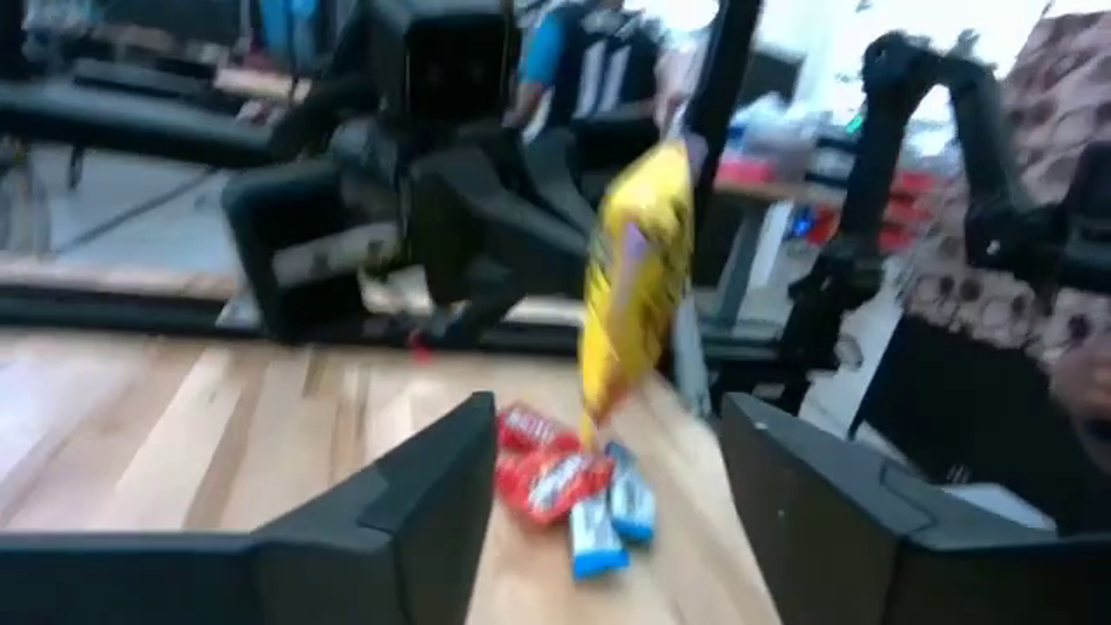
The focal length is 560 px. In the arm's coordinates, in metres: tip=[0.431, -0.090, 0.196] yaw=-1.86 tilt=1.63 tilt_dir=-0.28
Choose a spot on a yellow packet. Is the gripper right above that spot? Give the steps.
Yellow packet: at (634, 276)
Spot straight below the gripper: below the picture
Gap right in the picture ≈ 0.004 m
Gap up in the picture ≈ 0.032 m
Picture right, in the arm's axes = (cos(yaw), sin(yaw)) = (cos(-1.86), sin(-1.86)) = (-0.285, -0.958)
Picture up, in the arm's axes = (-sin(yaw), cos(yaw)) = (0.958, -0.285)
Move = gap right * picture right + gap up * picture up = 0.004 * (-0.285, -0.958) + 0.032 * (0.958, -0.285) = (0.030, -0.013) m
Goal = tip + move = (0.431, -0.090) + (0.030, -0.013) = (0.461, -0.103) m
Distance to move = sqrt(0.030^2 + (-0.013)^2) = 0.033 m
Lined up (within 0.02 m)? 0.033 >= 0.02, so no
